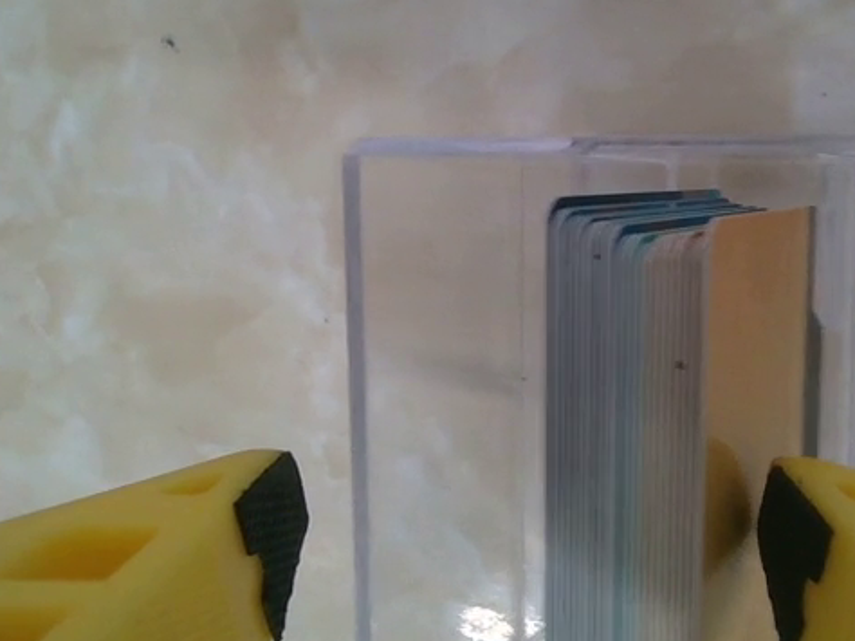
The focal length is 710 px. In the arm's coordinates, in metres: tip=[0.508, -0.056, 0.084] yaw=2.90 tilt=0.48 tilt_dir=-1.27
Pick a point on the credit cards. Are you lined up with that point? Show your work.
Credit cards: pixel (635, 405)
Going straight down, the gripper lands at: (537, 478)
Error right in the image ≈ 0.014 m
Error up in the image ≈ 0.013 m
Image right, in the arm's axes = (cos(yaw), sin(yaw)) = (cos(2.90), sin(2.90)) = (-0.971, 0.239)
Image up, in the arm's axes = (-sin(yaw), cos(yaw)) = (-0.239, -0.971)
Move = error right * image right + error up * image up = 0.014 * (-0.971, 0.239) + 0.013 * (-0.239, -0.971) = (-0.017, -0.009) m
New position = tip + move = (0.508, -0.056) + (-0.017, -0.009) = (0.491, -0.065) m
Length of the move = sqrt((-0.017)^2 + (-0.009)^2) = 0.019 m
Lined up (within 0.02 m)? 0.019 < 0.02, so yes
